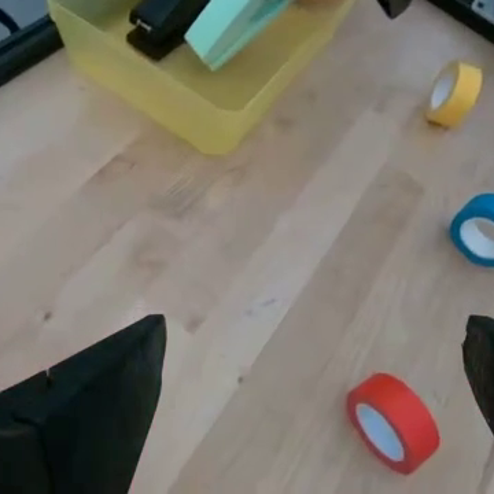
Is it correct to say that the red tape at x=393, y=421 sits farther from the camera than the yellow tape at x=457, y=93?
no
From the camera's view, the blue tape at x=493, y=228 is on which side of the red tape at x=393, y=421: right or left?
right
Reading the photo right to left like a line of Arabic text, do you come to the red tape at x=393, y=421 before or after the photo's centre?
before
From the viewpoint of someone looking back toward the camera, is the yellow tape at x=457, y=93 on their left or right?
left
